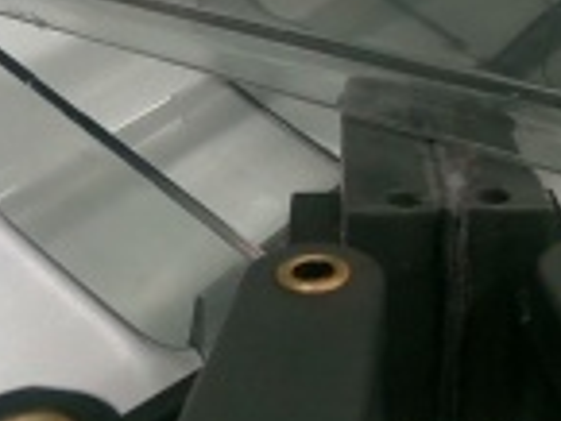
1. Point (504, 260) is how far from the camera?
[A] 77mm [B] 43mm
A
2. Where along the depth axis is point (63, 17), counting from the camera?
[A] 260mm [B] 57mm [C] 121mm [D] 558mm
C
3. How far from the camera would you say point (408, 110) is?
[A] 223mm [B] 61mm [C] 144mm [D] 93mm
D
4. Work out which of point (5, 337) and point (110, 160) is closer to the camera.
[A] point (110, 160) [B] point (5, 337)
A
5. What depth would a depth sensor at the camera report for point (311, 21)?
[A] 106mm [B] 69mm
A
